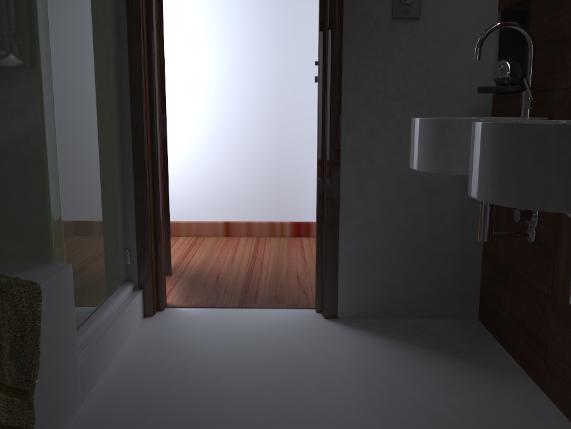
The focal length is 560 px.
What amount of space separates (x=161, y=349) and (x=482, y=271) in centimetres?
135

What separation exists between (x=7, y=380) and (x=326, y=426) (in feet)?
2.84

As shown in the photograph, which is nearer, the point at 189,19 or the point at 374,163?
the point at 374,163

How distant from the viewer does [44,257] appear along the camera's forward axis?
5.39 ft

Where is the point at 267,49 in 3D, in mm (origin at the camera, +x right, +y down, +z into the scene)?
(-124, -1111, 3779)

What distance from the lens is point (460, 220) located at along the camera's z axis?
237 centimetres

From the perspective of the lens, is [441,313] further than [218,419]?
Yes

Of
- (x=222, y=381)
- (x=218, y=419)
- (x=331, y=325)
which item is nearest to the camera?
(x=218, y=419)

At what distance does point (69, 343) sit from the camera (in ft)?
5.30

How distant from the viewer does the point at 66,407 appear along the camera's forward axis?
1.60m

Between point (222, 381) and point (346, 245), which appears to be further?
point (346, 245)

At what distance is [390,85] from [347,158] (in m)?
0.34

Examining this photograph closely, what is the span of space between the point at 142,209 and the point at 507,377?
5.05ft

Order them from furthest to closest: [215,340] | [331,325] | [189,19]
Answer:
[189,19] > [331,325] > [215,340]

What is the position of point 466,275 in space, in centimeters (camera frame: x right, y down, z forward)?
(77, 26, 242)

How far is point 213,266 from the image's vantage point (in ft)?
10.6

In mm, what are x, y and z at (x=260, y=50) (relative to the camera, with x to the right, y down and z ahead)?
(-172, -1107, 3780)

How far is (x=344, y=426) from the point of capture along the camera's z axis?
1.62 m

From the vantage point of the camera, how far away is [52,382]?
1501mm

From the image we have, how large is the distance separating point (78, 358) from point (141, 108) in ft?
3.41

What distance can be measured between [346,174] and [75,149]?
108 cm

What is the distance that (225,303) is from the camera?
8.63 ft

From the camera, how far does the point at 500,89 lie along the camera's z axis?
6.66 feet
